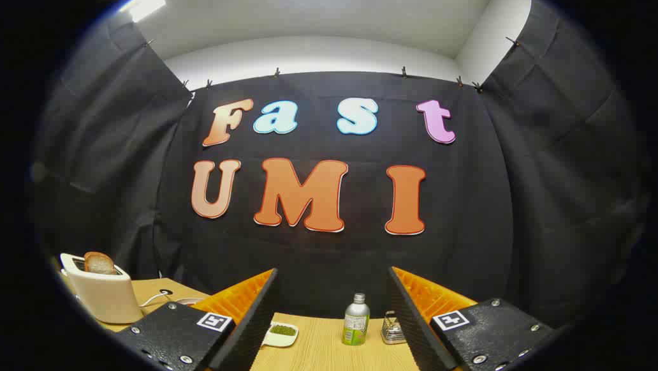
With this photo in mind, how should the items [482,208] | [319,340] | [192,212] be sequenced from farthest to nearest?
[192,212] → [482,208] → [319,340]

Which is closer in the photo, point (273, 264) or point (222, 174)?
point (273, 264)

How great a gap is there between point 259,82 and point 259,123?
438 millimetres

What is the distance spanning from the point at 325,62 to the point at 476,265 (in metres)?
1.876

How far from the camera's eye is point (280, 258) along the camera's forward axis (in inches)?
30.63

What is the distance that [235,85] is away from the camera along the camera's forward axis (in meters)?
1.204

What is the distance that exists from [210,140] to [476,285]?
159.1 centimetres

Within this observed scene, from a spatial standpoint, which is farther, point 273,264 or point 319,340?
point 273,264

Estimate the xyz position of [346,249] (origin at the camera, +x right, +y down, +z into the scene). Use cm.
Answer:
(6.5, 27.7, 75.7)

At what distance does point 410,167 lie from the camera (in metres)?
0.850

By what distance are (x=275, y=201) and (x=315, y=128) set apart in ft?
1.446

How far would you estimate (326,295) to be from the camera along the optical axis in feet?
2.295

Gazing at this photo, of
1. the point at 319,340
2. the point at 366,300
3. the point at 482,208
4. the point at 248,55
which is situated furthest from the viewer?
the point at 248,55

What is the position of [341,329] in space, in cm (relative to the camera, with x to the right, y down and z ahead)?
(3.2, 51.0, 49.9)

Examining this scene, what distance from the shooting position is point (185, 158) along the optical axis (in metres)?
1.039

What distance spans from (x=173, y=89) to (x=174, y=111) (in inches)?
8.06

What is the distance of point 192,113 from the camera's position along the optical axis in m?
1.164

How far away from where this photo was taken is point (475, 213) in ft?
2.447

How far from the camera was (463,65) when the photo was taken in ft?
4.784

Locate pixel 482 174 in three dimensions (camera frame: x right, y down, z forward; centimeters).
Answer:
(73.0, -6.3, 80.2)

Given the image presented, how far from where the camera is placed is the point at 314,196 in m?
0.841

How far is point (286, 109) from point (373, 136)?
1.629 ft

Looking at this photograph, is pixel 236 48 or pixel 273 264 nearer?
pixel 273 264
